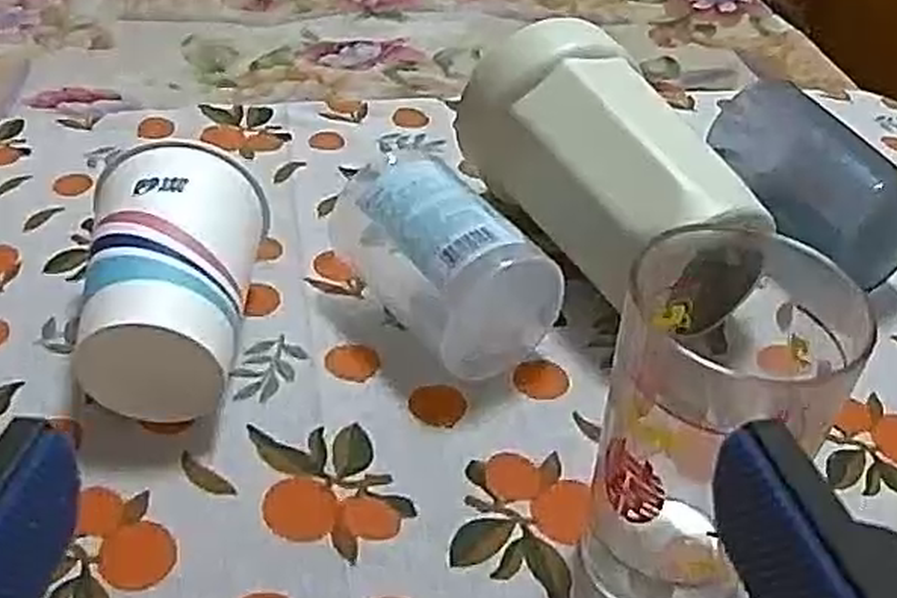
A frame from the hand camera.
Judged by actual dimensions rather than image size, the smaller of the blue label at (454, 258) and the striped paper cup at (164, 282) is the blue label.
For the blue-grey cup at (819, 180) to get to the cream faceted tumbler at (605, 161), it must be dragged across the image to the left.
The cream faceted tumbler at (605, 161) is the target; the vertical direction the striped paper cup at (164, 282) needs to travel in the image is up.
